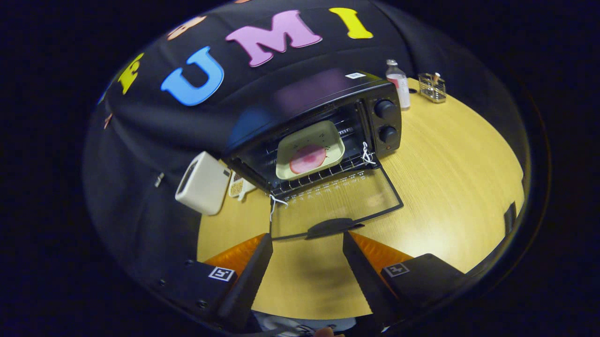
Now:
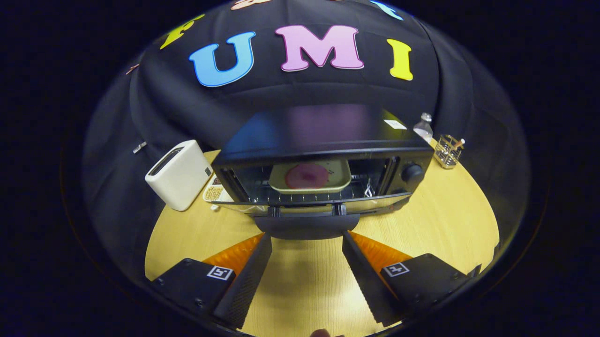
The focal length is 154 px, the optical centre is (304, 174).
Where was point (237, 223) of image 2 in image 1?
[264, 206]
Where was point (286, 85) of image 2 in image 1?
[262, 77]
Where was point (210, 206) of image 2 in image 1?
[237, 199]
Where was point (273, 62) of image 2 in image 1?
[240, 64]
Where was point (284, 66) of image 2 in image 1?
[251, 63]
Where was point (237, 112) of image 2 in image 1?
[231, 115]
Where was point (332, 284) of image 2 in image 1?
hidden
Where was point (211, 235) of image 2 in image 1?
[246, 225]
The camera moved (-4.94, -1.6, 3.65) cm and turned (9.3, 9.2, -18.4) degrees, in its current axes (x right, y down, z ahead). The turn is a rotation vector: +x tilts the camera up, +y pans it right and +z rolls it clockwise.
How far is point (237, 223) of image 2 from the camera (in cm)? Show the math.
Same point in image 1: (264, 206)
Lens distortion: too large to triangulate
Estimated depth ~ 30.8 cm
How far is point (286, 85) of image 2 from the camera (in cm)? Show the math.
Same point in image 1: (262, 77)
Lens distortion: too large to triangulate
Estimated depth ~ 56.5 cm
